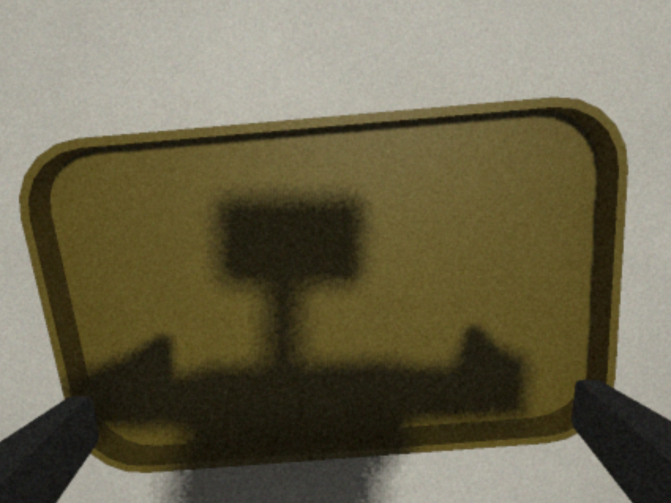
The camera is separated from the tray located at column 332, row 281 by 166 mm.
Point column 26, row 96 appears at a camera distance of 153 mm.
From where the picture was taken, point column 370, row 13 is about 147 mm away.
